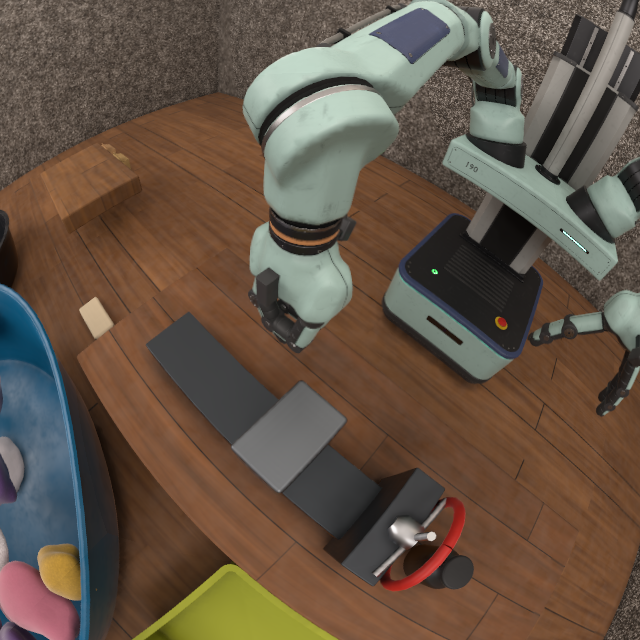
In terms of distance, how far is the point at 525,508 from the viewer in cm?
52.7

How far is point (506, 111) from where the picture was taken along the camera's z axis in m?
0.55

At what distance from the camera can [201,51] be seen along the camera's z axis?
196.4 cm

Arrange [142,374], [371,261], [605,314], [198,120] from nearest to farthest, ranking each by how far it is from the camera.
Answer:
[605,314] → [142,374] → [371,261] → [198,120]

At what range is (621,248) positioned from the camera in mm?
1135

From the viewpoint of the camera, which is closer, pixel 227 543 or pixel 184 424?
pixel 227 543

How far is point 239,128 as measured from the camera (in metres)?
1.93

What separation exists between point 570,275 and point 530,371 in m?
0.88

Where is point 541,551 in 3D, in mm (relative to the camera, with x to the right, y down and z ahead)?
(517, 541, 463)

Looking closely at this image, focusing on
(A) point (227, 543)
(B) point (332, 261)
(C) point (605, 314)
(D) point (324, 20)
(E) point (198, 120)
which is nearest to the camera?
(B) point (332, 261)

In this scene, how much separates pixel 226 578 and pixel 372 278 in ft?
3.79

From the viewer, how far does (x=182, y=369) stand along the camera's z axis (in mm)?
560

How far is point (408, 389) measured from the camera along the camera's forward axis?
99.8 centimetres

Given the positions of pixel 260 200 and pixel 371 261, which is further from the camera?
pixel 260 200

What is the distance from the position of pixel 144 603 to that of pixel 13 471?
22.52 inches

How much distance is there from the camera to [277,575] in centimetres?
42.6

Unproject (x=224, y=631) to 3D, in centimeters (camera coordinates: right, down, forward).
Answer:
(-25.0, 81.6, 50.8)

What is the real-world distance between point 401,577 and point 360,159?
655 millimetres

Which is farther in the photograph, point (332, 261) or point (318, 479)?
point (318, 479)

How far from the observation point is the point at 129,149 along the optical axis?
1.67m

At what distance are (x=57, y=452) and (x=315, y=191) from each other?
1064 millimetres

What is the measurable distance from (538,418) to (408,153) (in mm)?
1679

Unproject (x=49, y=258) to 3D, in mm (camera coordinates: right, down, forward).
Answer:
(-1283, -292, 1088)
